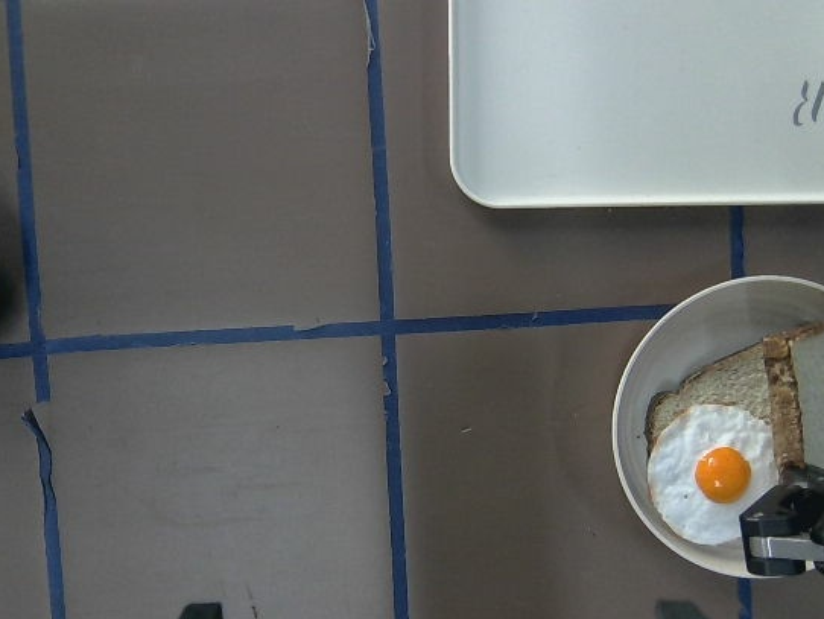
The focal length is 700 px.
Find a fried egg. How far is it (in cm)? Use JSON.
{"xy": [710, 464], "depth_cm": 45.6}
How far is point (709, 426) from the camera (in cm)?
46.1
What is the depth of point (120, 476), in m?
0.49
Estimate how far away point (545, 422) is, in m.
0.49
